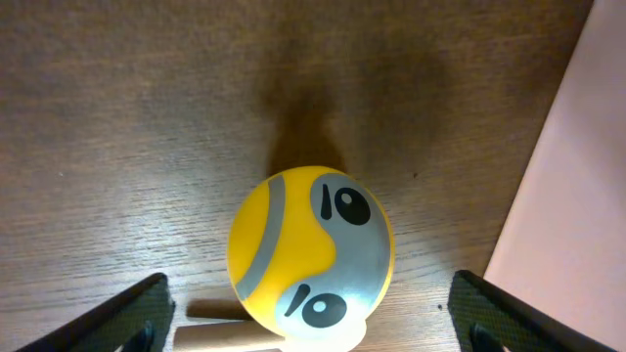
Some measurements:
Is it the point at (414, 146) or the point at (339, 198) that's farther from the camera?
the point at (414, 146)
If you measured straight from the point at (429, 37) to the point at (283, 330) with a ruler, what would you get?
4.2in
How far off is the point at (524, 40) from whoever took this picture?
4.3in
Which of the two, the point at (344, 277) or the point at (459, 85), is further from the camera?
the point at (459, 85)
